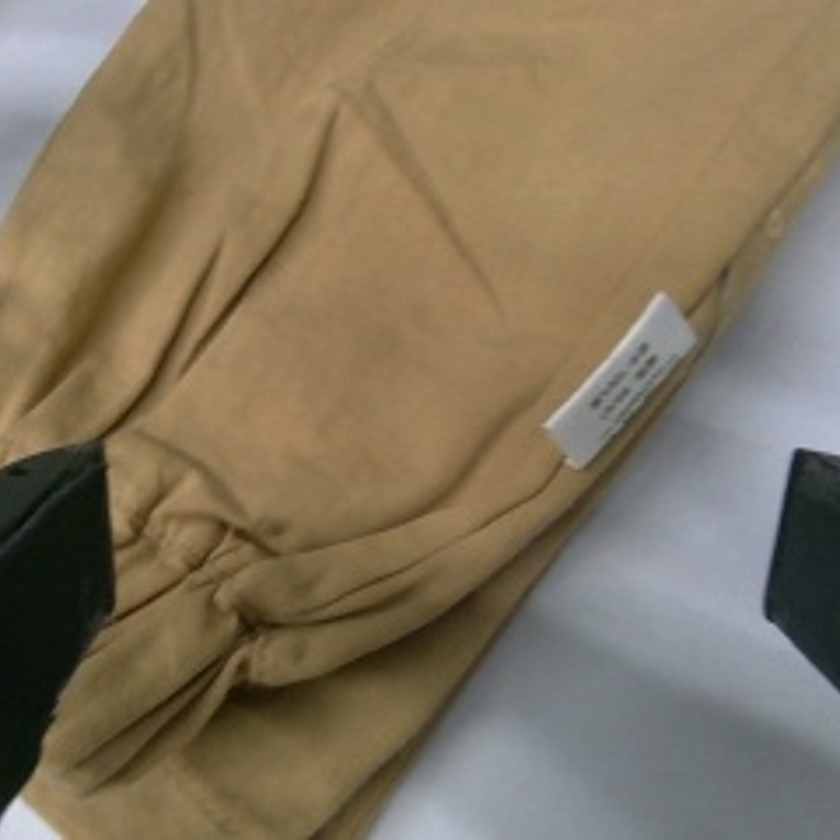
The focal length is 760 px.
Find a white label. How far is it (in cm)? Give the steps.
Position in the image: (621, 379)
Edges: (562, 452), (684, 313)
Apparent size = √((684 - 562)² + (452 - 313)²) = 185 px
Real size ≈ 2.6 cm
Depth = focal length · real size / apparent size = 760 · 2.6 / 185 = 10.7 cm
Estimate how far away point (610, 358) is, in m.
0.10
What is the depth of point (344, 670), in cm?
12.6
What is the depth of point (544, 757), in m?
0.12
